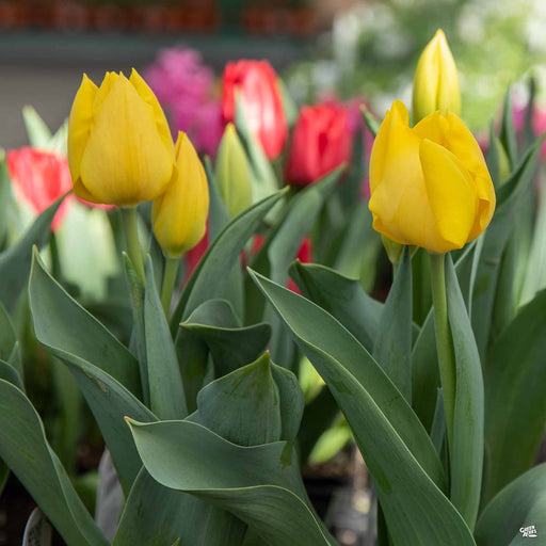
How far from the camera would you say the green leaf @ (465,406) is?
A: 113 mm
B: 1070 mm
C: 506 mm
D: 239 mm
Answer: C: 506 mm
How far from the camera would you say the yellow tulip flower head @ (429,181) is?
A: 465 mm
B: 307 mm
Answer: A: 465 mm
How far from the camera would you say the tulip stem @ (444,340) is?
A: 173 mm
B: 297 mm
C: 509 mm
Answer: C: 509 mm
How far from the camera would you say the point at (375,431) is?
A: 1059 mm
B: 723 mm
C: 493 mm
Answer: C: 493 mm
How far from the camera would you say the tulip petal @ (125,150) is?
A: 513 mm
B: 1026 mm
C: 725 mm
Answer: A: 513 mm
